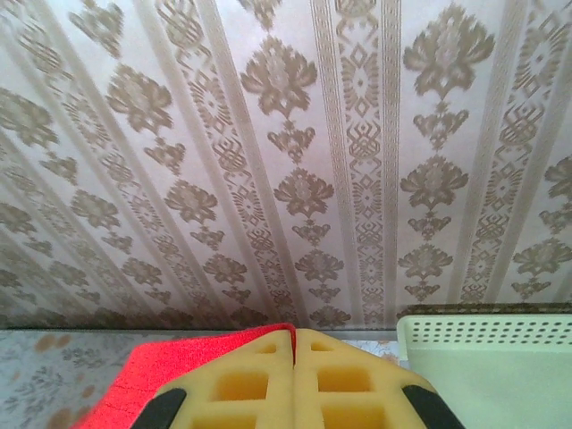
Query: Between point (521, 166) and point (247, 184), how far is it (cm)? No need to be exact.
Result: About 29 cm.
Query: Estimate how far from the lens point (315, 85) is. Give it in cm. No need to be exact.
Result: About 31 cm.
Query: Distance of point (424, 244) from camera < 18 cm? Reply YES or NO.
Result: NO.
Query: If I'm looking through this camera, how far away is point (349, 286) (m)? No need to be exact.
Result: About 0.52 m.
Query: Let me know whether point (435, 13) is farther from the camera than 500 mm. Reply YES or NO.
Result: NO.
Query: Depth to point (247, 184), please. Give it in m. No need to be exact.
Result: About 0.40 m.
